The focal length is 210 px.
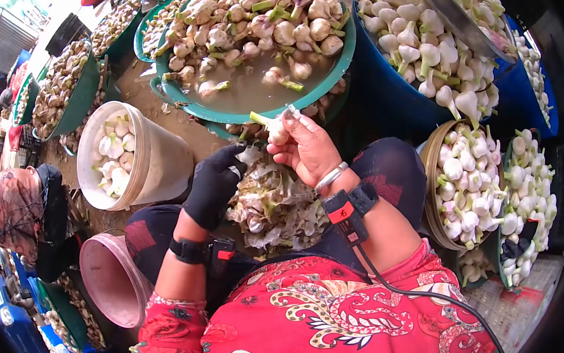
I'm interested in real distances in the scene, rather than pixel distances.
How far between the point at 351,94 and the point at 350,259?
53.3 centimetres

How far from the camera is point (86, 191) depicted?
16.52 inches

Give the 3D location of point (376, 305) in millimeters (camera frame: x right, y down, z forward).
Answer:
(102, 139, 173)

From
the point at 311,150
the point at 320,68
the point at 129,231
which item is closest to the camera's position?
the point at 311,150

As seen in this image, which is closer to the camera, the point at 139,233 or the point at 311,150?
the point at 311,150

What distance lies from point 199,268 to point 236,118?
30.2cm

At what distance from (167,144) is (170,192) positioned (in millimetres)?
158

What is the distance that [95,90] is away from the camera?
600mm

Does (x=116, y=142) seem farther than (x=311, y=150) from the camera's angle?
Yes

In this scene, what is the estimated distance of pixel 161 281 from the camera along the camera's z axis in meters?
0.253

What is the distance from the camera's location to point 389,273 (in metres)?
0.234

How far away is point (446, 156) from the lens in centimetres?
32.9

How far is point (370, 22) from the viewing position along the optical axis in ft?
1.290

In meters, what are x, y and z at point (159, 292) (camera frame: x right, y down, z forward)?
(-0.183, 0.184, 0.240)

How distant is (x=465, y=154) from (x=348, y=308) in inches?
15.02

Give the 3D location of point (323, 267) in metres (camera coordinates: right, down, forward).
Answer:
(0.068, 0.148, 0.309)

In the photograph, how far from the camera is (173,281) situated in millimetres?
248

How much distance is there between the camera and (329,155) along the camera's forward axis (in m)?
0.271

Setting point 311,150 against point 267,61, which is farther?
point 267,61

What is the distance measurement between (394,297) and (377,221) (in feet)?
0.337

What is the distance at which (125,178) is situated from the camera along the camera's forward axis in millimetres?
470

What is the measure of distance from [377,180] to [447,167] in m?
0.194

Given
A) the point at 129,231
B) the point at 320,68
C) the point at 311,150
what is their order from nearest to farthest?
1. the point at 311,150
2. the point at 129,231
3. the point at 320,68
